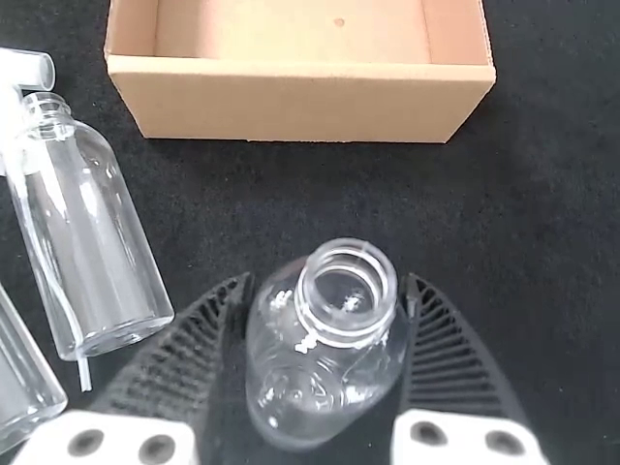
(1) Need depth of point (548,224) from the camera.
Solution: 21.7 cm
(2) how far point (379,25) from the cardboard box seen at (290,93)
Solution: 11.1 cm
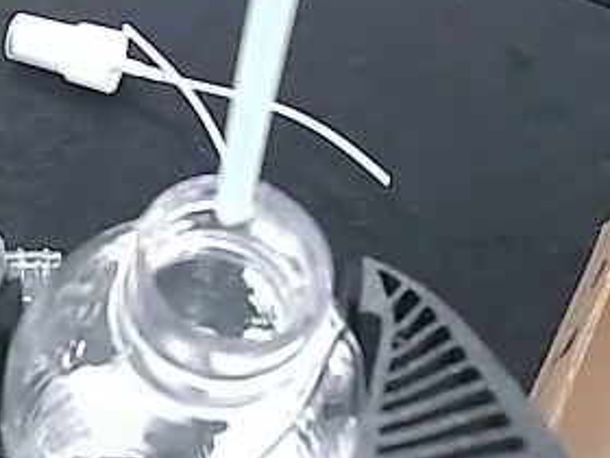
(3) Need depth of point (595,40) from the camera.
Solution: 45.0 cm
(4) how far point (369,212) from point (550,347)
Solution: 7.0 cm
